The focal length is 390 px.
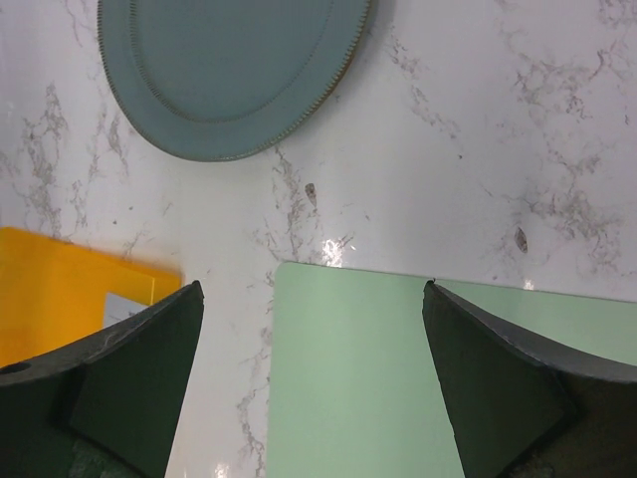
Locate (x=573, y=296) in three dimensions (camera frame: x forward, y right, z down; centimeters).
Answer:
(20.3, 13.5, 3.0)

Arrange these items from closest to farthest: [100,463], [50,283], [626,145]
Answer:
[100,463]
[626,145]
[50,283]

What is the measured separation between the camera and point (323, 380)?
0.262m

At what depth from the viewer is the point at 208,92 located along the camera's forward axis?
0.895ft

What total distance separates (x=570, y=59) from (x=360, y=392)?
224mm

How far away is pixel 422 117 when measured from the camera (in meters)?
0.228

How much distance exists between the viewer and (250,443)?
0.289m

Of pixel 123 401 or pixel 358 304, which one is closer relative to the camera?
pixel 123 401

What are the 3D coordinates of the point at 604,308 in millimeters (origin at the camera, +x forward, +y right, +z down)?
(198, 148, 35)

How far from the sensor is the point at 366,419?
9.92 inches

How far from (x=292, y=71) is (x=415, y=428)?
23.7cm

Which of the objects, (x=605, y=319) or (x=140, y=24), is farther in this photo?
(x=140, y=24)

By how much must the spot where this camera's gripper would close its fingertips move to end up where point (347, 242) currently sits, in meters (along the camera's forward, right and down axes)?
(0.102, 0.022, -0.019)

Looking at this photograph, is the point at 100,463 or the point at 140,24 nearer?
the point at 100,463

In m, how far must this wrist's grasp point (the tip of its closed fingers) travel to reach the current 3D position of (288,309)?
0.125

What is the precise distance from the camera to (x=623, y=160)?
191 millimetres

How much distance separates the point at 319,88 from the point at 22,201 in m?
0.333

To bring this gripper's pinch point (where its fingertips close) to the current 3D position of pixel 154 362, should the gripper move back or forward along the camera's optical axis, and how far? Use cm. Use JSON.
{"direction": "back", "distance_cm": 4.3}

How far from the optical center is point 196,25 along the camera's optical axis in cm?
27.5

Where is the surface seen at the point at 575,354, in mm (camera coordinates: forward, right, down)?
(83, 56, 24)

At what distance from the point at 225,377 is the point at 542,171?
25.3cm

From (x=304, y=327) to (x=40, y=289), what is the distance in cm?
28.2

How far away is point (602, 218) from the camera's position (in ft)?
0.643

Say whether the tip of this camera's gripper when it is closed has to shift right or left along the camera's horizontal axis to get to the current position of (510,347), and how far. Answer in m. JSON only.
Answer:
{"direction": "right", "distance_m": 0.045}

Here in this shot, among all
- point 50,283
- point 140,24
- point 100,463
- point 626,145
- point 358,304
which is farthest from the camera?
point 50,283

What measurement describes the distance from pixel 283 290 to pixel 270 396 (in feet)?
0.261

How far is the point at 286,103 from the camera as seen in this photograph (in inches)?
9.53
